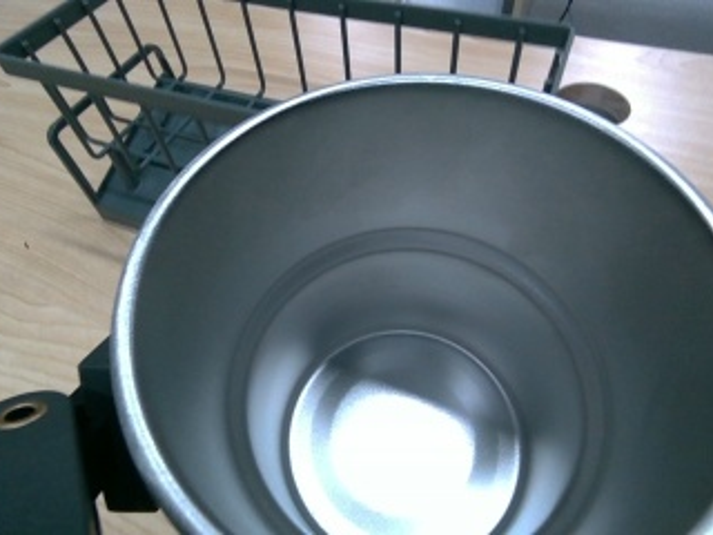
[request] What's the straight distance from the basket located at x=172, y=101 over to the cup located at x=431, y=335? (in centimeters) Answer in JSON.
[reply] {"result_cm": 13.6}
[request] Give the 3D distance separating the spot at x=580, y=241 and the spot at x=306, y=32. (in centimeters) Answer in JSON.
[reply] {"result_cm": 38.2}
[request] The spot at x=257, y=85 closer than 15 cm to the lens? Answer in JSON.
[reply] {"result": false}
